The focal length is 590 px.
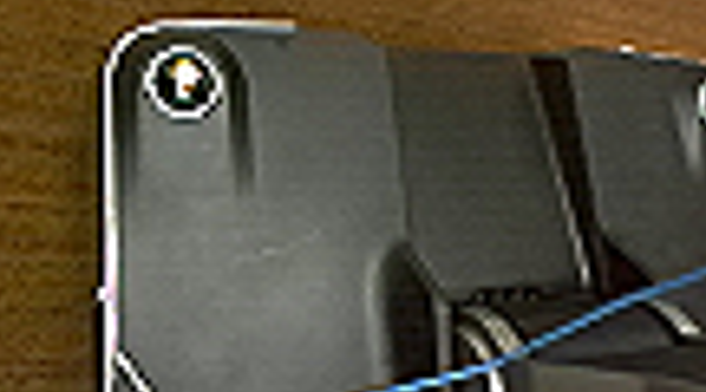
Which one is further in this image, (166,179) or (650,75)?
(650,75)

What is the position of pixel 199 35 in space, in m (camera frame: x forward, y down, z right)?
(0.454, -0.122, -0.117)

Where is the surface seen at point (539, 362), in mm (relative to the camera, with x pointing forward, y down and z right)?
(362, 102, 114)

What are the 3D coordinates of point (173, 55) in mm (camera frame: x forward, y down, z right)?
(439, -104, -133)

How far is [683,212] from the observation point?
575mm

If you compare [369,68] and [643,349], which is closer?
[643,349]

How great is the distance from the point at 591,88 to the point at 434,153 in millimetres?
173

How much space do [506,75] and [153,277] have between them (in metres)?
0.395

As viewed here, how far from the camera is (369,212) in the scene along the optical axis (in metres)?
0.467

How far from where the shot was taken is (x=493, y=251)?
52.5cm

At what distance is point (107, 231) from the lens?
41.2 centimetres

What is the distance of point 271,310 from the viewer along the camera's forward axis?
42.8 cm

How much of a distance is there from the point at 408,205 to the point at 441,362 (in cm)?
14.7

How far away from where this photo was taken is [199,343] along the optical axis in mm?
410

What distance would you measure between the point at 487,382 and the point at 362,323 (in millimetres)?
101

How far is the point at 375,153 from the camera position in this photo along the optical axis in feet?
1.582

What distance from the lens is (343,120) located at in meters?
0.482

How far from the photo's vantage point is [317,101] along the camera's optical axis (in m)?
0.479

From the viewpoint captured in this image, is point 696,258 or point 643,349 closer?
point 643,349

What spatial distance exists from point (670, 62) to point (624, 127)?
0.102 meters
